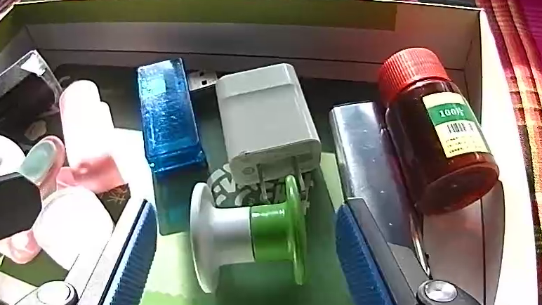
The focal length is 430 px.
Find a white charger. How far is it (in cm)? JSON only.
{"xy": [267, 121], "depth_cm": 15.3}
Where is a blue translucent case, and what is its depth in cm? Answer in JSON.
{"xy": [168, 117], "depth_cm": 16.7}
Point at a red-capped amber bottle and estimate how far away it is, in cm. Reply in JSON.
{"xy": [439, 128], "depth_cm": 12.6}
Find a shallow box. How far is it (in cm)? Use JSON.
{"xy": [246, 12], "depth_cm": 18.8}
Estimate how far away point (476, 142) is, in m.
0.12
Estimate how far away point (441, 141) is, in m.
0.12
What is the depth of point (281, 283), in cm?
13.1
